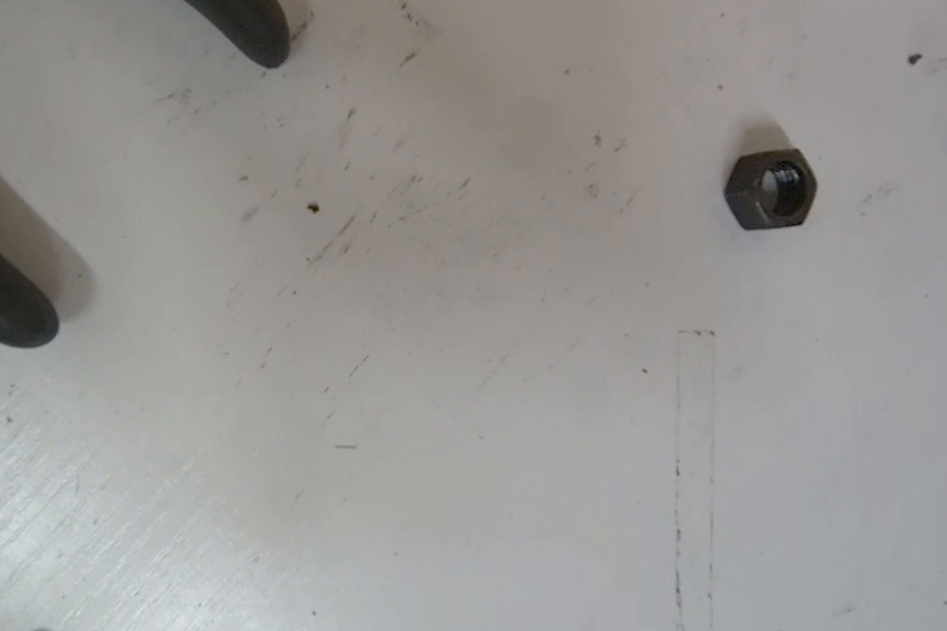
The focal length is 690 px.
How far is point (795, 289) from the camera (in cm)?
20.8
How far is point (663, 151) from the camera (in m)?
0.197
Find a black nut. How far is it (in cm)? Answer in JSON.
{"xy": [773, 183], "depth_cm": 19.9}
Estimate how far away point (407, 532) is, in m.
0.185
